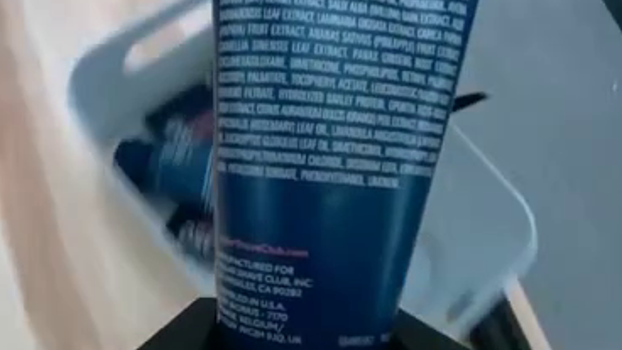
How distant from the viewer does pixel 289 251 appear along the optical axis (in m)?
0.08

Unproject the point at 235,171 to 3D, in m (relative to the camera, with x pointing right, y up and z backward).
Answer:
(-0.011, 0.000, -0.079)

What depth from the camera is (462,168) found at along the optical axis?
11.14 inches

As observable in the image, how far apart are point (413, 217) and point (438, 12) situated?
2.8 cm

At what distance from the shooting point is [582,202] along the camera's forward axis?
134.4cm

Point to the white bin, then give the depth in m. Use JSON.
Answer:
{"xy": [494, 218], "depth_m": 0.277}

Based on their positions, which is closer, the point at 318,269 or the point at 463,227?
the point at 318,269

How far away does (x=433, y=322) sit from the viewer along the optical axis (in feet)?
0.89

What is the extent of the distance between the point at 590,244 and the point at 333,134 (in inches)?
54.60

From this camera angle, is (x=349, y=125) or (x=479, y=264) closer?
(x=349, y=125)

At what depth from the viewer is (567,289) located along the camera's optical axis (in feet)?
4.07

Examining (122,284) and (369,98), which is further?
(122,284)

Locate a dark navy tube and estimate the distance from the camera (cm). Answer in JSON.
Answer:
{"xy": [328, 124], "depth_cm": 7.4}

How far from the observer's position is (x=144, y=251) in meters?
0.29

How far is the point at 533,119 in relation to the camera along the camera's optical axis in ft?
4.58

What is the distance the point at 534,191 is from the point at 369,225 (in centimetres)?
133.5

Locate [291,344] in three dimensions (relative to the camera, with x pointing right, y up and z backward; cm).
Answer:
(-0.3, -2.5, -8.0)

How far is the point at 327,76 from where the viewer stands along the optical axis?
0.240 feet

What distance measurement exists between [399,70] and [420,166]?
1.4cm
